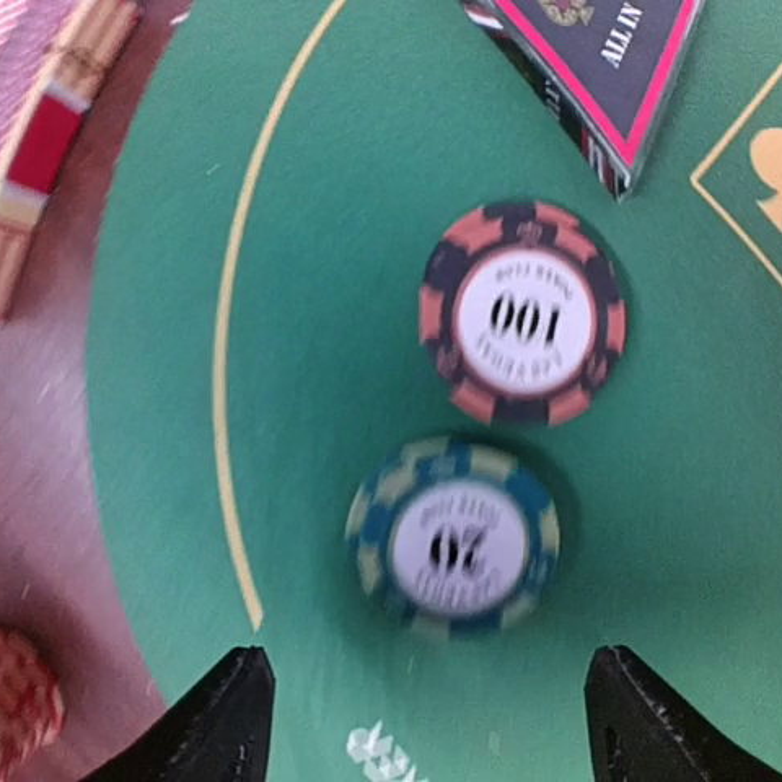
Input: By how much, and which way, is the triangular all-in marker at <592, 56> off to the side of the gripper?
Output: right by 3.5 centimeters
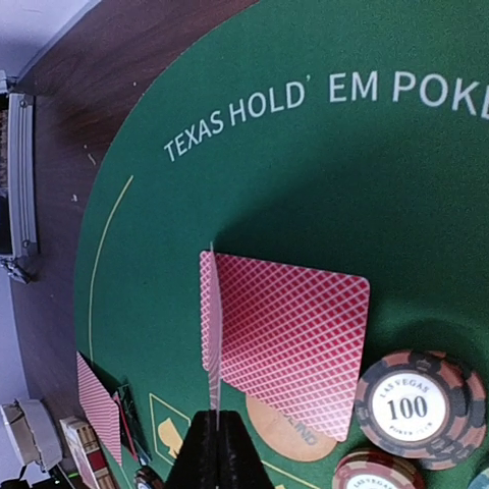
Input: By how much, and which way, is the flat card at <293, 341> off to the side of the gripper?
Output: right by 3.0 centimeters
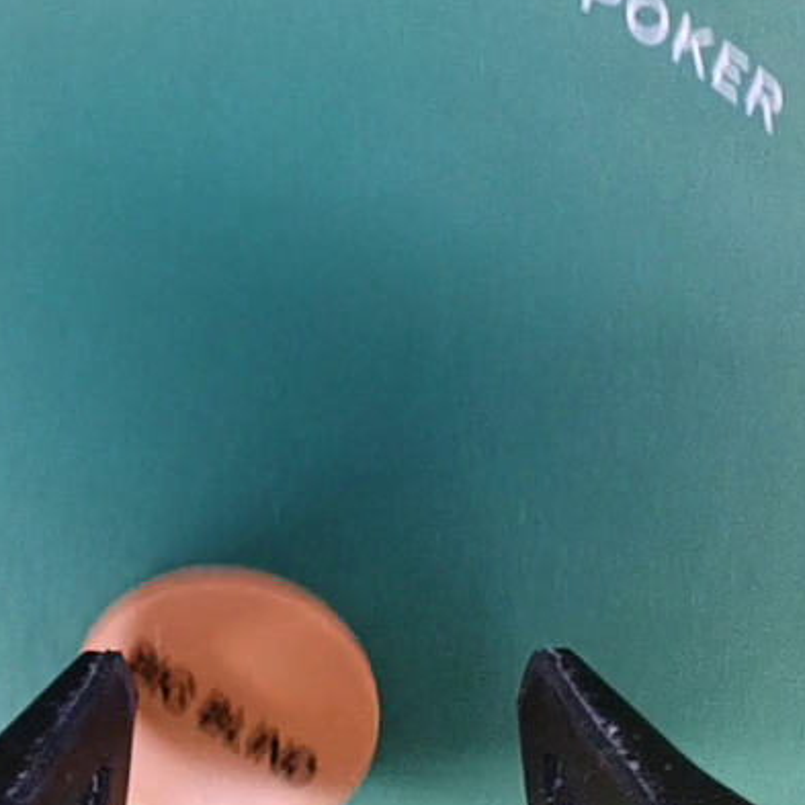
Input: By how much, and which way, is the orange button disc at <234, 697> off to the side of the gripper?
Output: left by 1.4 centimeters
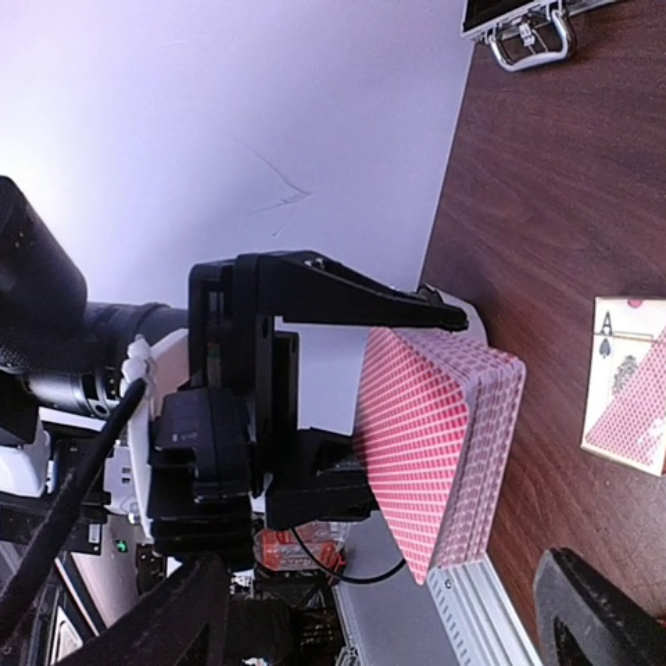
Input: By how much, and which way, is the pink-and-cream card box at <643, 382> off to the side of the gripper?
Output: right by 13.9 centimeters
